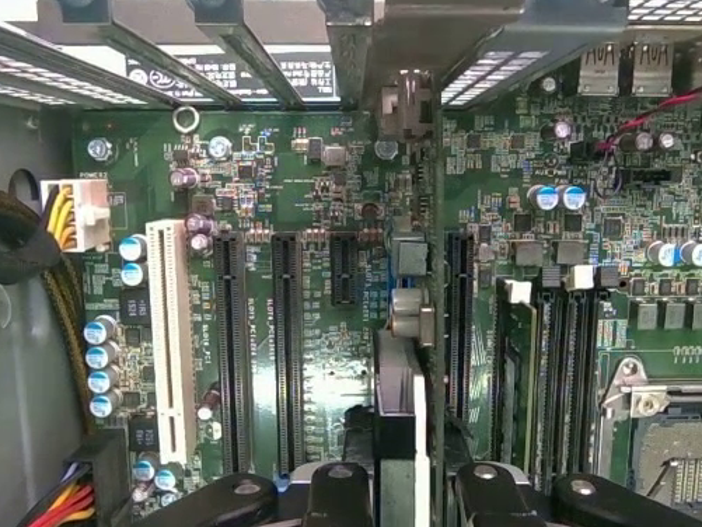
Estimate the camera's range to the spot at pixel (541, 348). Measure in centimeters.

20.3 centimeters

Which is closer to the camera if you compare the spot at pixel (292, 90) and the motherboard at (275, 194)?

the spot at pixel (292, 90)

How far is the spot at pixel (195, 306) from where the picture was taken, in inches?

8.0 inches

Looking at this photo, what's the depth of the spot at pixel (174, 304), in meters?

0.192 meters

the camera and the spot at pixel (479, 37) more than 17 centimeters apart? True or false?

false

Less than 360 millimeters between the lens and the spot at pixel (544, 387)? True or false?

true

